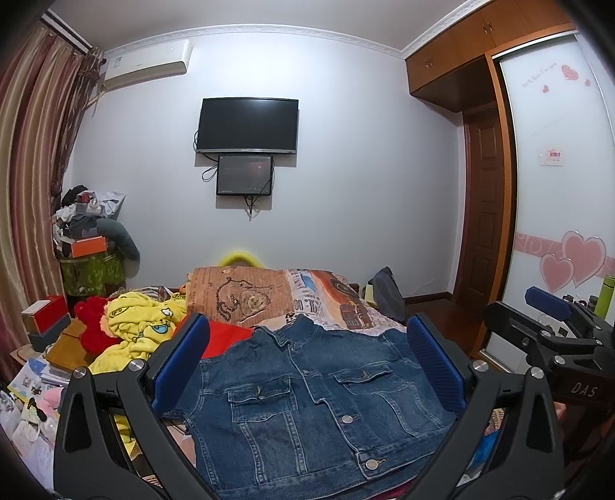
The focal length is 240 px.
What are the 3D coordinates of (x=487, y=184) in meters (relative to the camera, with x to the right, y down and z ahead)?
(1.645, -0.576, 1.641)

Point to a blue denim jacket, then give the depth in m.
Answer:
(307, 396), 0.366 m

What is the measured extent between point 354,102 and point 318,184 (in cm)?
78.4

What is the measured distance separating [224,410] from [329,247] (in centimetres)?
158.4

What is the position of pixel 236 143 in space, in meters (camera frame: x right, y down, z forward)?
(-0.493, -0.732, 1.488)

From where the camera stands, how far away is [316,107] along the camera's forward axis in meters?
1.610

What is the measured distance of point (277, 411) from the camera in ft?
1.090

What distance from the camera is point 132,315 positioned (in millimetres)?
554

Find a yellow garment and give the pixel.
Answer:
(142, 323)

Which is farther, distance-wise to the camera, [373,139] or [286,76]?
[373,139]

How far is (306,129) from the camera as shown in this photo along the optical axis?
1632mm

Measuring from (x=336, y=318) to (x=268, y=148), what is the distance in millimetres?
1252

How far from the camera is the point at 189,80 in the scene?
4.444 feet

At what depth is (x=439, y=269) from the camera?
2.148m

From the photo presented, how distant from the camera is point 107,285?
1.210 m

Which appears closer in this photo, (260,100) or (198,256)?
(260,100)

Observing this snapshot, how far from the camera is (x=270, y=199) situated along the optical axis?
5.539ft

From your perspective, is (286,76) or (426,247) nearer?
(286,76)

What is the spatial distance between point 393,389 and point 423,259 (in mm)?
1968

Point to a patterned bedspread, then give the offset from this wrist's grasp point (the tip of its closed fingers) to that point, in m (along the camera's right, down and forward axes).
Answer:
[326, 296], offset (0.079, 0.163, 0.811)
